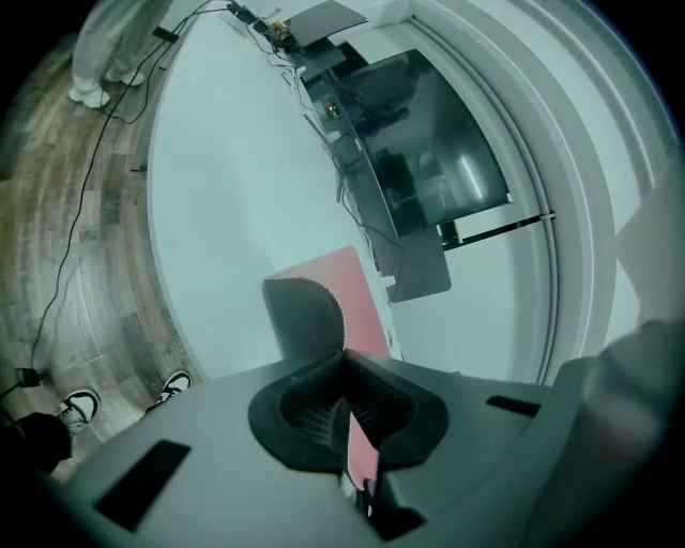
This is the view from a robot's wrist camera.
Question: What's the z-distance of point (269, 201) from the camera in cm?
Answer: 19.0 centimeters.

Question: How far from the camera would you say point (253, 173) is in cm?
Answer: 17.3 centimeters.

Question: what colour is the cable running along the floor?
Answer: black

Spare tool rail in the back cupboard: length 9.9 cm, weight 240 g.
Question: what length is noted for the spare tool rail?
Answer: The spare tool rail's length is noted as 9.9 cm.

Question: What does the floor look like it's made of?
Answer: wood or wood-look planks

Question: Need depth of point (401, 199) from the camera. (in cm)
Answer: 42.4 centimeters.

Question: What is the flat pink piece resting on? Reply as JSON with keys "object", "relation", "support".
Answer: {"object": "flat pink piece", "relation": "on", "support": "white table"}

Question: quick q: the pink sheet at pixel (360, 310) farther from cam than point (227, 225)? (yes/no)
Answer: Yes.

